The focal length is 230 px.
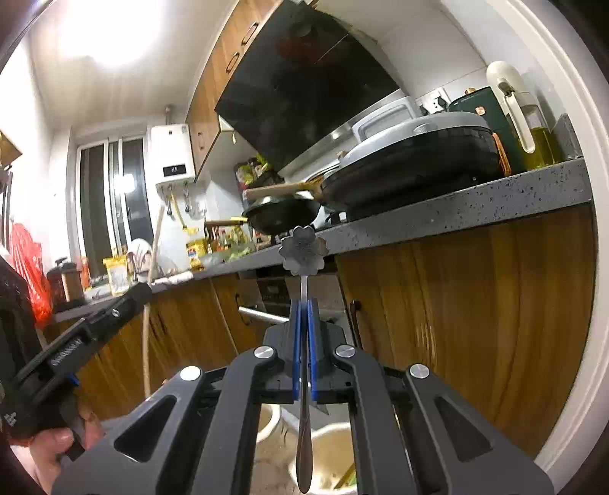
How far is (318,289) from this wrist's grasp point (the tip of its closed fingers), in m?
0.385

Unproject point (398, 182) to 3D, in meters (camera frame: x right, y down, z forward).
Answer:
(0.118, -0.082, 0.262)

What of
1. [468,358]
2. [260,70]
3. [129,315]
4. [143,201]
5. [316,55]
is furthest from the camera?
[143,201]

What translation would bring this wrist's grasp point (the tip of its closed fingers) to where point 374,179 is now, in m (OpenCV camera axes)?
(0.090, -0.125, 0.148)

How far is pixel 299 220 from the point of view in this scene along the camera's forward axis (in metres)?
1.075

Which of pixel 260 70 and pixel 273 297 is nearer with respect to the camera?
pixel 273 297

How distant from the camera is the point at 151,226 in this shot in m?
1.698

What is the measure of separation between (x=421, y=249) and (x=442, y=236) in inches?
1.53

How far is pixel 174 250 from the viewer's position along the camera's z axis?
5.356 feet

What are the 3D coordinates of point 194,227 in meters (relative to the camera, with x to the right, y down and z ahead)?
(-0.853, -0.174, 1.718)

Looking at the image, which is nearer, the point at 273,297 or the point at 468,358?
the point at 468,358

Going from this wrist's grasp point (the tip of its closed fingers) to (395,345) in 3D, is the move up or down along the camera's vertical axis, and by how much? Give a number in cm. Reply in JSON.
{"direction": "down", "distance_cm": 13.4}

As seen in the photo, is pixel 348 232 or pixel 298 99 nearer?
pixel 348 232

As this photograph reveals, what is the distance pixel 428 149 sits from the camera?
0.737 ft

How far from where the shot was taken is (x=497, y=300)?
21.4cm

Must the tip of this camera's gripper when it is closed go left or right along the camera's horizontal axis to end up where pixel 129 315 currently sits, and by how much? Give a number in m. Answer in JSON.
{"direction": "left", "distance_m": 0.132}

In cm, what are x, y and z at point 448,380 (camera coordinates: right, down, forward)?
(24.2, 21.5, 28.5)

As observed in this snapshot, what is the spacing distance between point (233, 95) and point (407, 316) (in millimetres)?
1255

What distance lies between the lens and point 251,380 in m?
0.064

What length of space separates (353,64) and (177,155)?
1554mm

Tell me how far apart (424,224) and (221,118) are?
134.4cm

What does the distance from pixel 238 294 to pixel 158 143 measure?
1516mm

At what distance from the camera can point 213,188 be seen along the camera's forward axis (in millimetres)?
1702

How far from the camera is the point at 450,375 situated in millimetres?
284

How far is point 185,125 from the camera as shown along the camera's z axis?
5.486ft

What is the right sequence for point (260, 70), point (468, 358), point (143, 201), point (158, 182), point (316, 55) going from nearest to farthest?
point (468, 358) < point (316, 55) < point (260, 70) < point (158, 182) < point (143, 201)

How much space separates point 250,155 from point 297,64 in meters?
0.940
